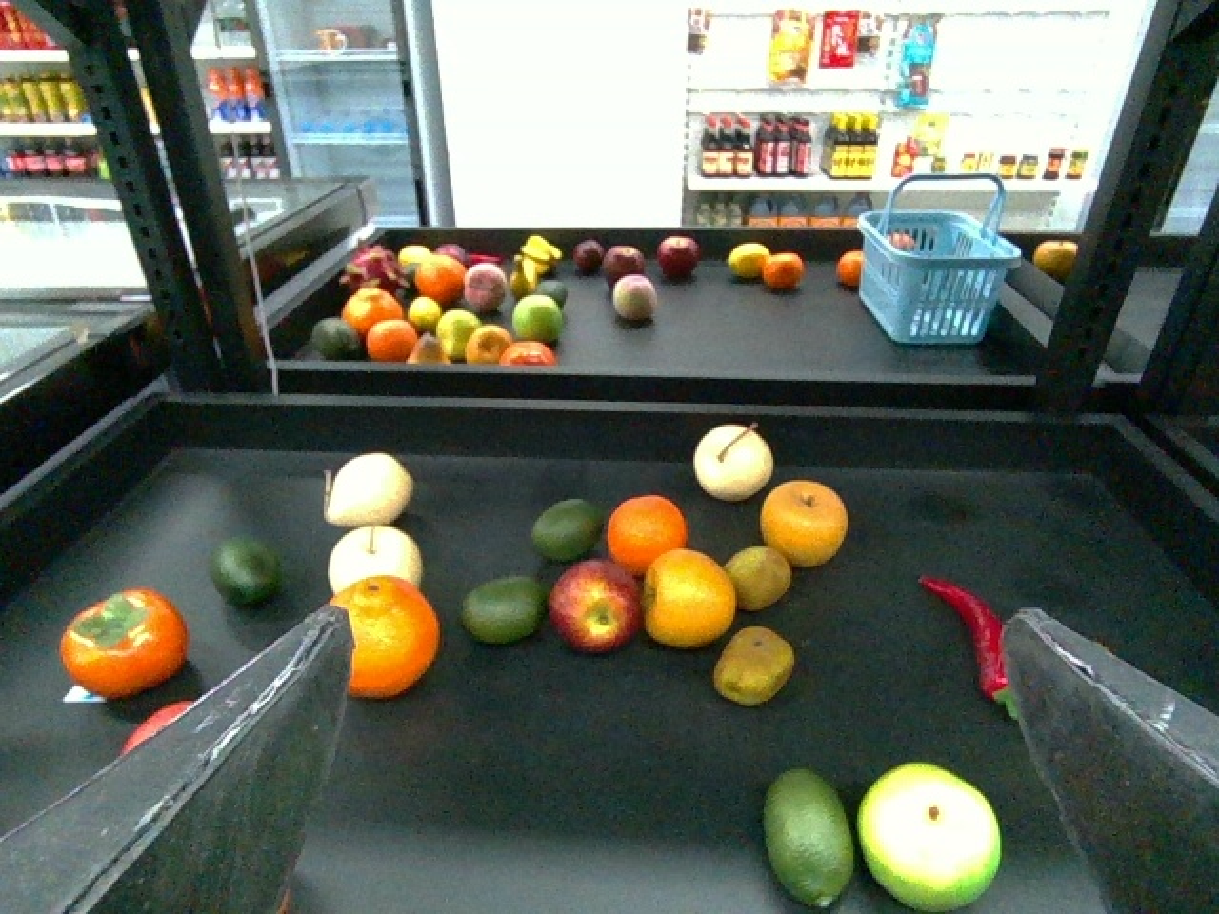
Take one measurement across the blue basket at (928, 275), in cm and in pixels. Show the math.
Actual size ≈ 27.0 cm
Edge pixels: (865, 259), (1019, 259)
Size in the image = 1019 - 865 = 154 px
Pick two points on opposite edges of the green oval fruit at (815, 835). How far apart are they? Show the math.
Actual size ≈ 5.7 cm
Edge pixels: (765, 849), (850, 827)
Size in the image = √((850 - 765)² + (849 - 827)²) = 88 px
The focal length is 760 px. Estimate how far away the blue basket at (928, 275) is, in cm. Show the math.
Depth = focal length · actual size / size in the image = 760 · 27.0 / 154 = 133.2 cm
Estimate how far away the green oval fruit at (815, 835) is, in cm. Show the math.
Depth = focal length · actual size / size in the image = 760 · 5.7 / 88 = 49.2 cm
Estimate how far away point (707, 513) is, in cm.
85.6
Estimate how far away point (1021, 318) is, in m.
1.320
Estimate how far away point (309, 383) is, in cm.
106.4
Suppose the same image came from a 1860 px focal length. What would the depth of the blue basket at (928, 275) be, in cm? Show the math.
Depth = focal length · actual size / size in the image = 1860 · 27.0 / 154 = 326.1 cm
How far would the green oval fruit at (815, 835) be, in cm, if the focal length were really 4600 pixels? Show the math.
Depth = focal length · actual size / size in the image = 4600 · 5.7 / 88 = 298.0 cm
